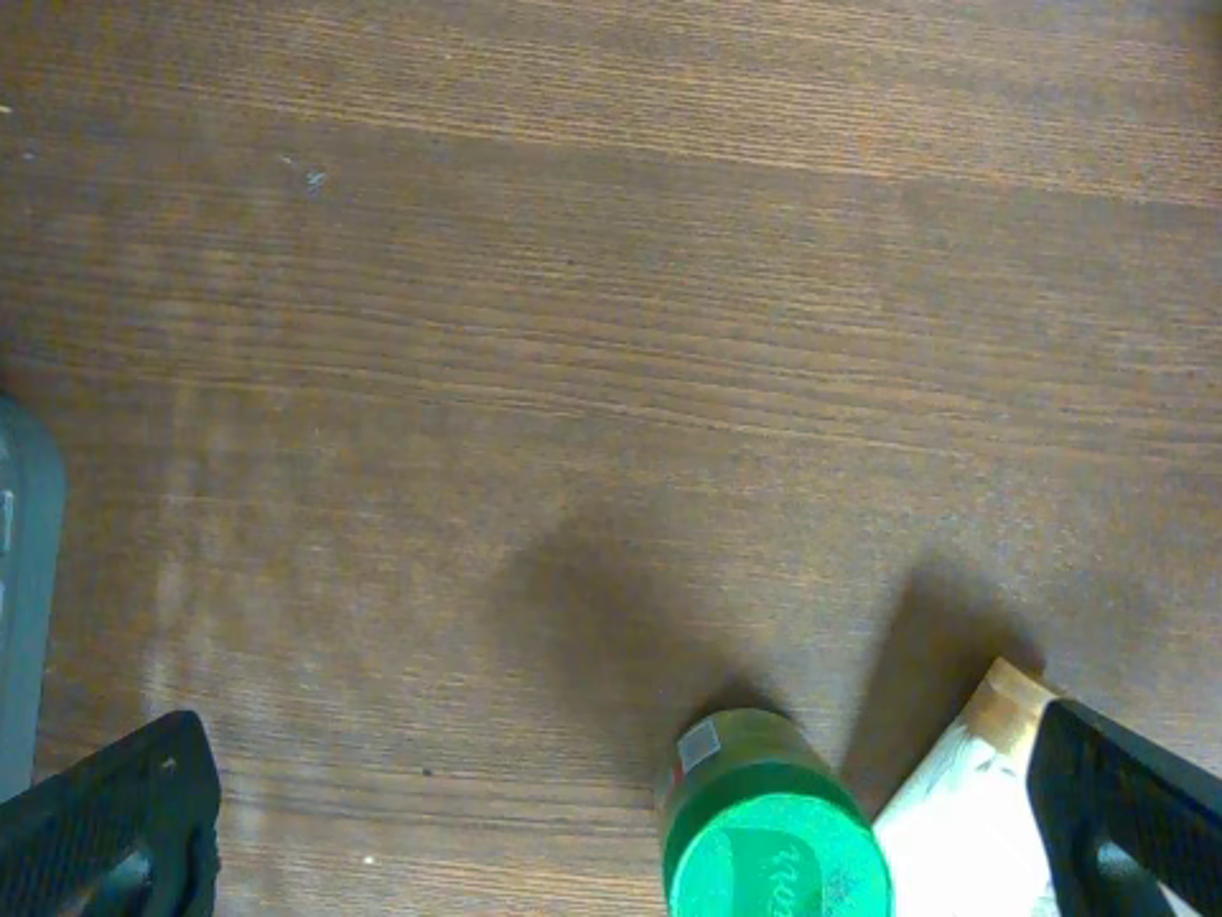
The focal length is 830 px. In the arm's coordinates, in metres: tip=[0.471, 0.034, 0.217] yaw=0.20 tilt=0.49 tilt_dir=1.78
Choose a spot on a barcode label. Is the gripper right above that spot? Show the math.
Barcode label: pixel (696, 747)
Going straight down, the gripper lands at: (628, 567)
Offset right in the picture ≈ 0.025 m
Offset up in the picture ≈ -0.060 m
Picture right, in the arm's axes = (cos(yaw), sin(yaw)) = (cos(0.20), sin(0.20)) = (0.980, 0.199)
Picture up, in the arm's axes = (-sin(yaw), cos(yaw)) = (-0.199, 0.980)
Move = offset right * picture right + offset up * picture up = 0.025 * (0.980, 0.199) + (-0.060) * (-0.199, 0.980) = (0.036, -0.054) m
Goal = tip + move = (0.471, 0.034) + (0.036, -0.054) = (0.507, -0.020) m
Distance to move = sqrt(0.036^2 + (-0.054)^2) = 0.065 m
Lined up (within 0.02 m)? 0.065 >= 0.02, so no
